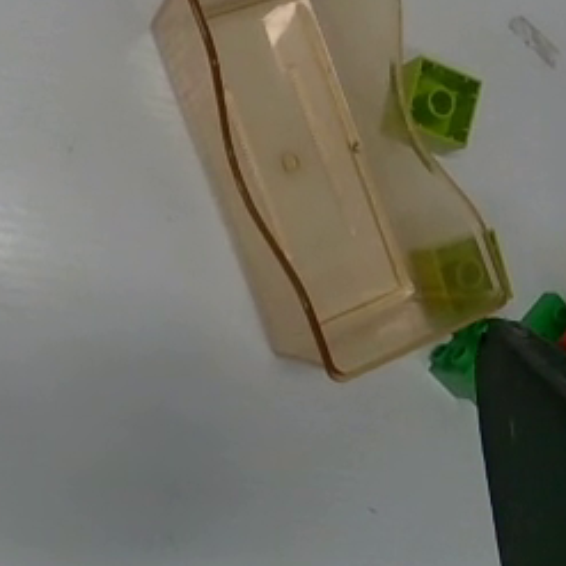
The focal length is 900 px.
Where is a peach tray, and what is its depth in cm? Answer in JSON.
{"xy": [285, 140], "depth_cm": 38.5}
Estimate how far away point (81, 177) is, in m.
0.358
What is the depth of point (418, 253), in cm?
38.7
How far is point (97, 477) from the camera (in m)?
0.352
